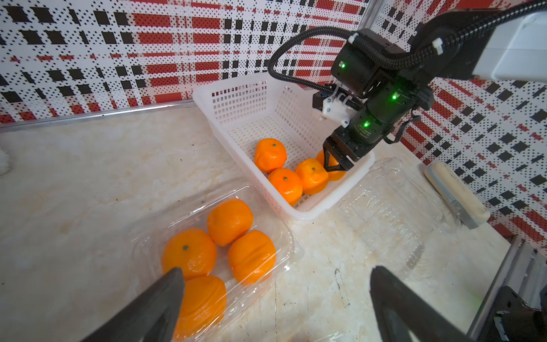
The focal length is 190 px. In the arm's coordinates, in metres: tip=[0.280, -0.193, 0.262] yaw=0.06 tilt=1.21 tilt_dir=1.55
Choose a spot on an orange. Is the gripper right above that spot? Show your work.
Orange: pixel (230, 216)
Where the gripper would land: (237, 326)
Offset right in the image ≈ -0.032 m
Offset up in the image ≈ 0.122 m
Image right, in the arm's axes = (cos(yaw), sin(yaw)) = (cos(0.06), sin(0.06)) = (0.998, 0.060)
Image up, in the arm's axes = (-sin(yaw), cos(yaw)) = (-0.060, 0.998)
Move = offset right × image right + offset up × image up = -0.032 × (0.998, 0.060) + 0.122 × (-0.060, 0.998) = (-0.039, 0.120) m
Target = tip + move = (0.280, -0.193) + (-0.039, 0.120) = (0.241, -0.073) m
Distance to move = √((-0.039)² + 0.120²) = 0.126 m
Lined up (within 0.02 m)? 0.126 ≥ 0.02, so no
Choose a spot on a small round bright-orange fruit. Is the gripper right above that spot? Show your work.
Small round bright-orange fruit: pixel (191, 248)
Where the gripper would land: (237, 326)
Offset right in the image ≈ -0.079 m
Offset up in the image ≈ 0.075 m
Image right, in the arm's axes = (cos(yaw), sin(yaw)) = (cos(0.06), sin(0.06)) = (0.998, 0.060)
Image up, in the arm's axes = (-sin(yaw), cos(yaw)) = (-0.060, 0.998)
Move = offset right × image right + offset up × image up = -0.079 × (0.998, 0.060) + 0.075 × (-0.060, 0.998) = (-0.083, 0.070) m
Target = tip + move = (0.280, -0.193) + (-0.083, 0.070) = (0.197, -0.123) m
Distance to move = √((-0.083)² + 0.070²) = 0.109 m
Lined up (within 0.02 m)? 0.109 ≥ 0.02, so no
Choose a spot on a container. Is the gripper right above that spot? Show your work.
Container: pixel (189, 215)
Where the gripper would land: (237, 326)
Offset right in the image ≈ -0.108 m
Offset up in the image ≈ 0.149 m
Image right, in the arm's axes = (cos(yaw), sin(yaw)) = (cos(0.06), sin(0.06)) = (0.998, 0.060)
Image up, in the arm's axes = (-sin(yaw), cos(yaw)) = (-0.060, 0.998)
Move = offset right × image right + offset up × image up = -0.108 × (0.998, 0.060) + 0.149 × (-0.060, 0.998) = (-0.117, 0.142) m
Target = tip + move = (0.280, -0.193) + (-0.117, 0.142) = (0.163, -0.051) m
Distance to move = √((-0.117)² + 0.142²) = 0.184 m
Lined up (within 0.02 m)? 0.184 ≥ 0.02, so no
